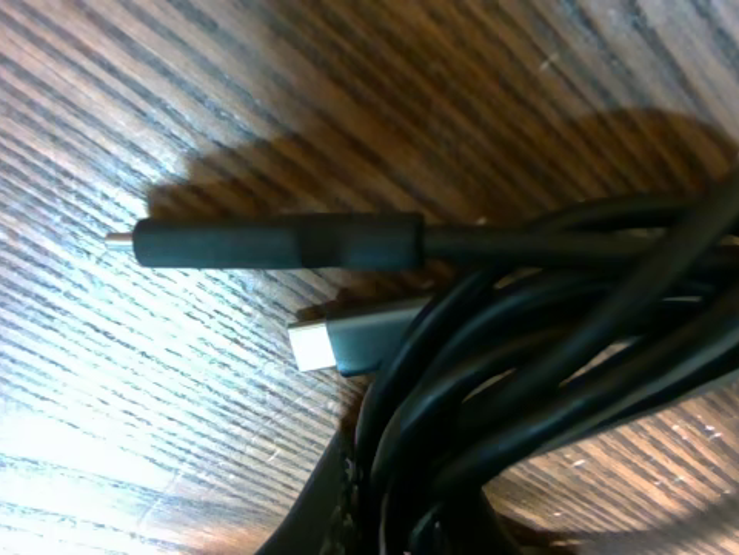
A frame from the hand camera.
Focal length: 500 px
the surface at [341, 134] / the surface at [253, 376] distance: 4.6 cm.
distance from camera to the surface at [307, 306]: 8.0 cm.
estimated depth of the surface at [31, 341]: 8.5 cm.
